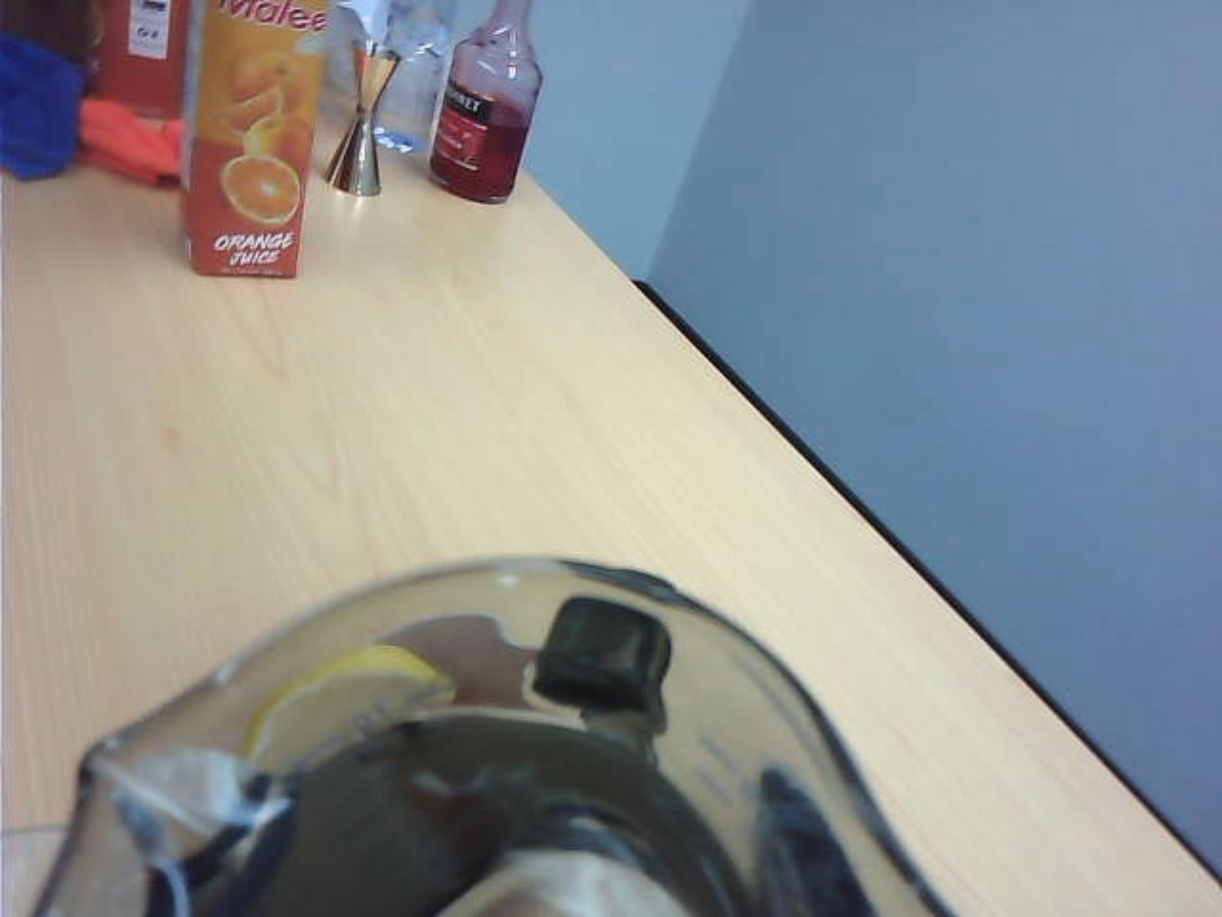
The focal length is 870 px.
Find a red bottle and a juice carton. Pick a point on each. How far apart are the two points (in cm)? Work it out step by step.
Red bottle: pixel (493, 85), depth ≈ 82.6 cm
Juice carton: pixel (256, 48), depth ≈ 53.3 cm
Gap across the image ≈ 14.4 cm
Depth gap = 82.6 - 53.3 = 29.3 cm
Straight-line distance = √(gap across the image² + depth gap²) = √(14.4² + 29.3²) = 32.6 cm
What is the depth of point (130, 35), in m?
0.741
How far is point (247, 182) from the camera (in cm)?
58.4
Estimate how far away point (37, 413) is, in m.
0.465
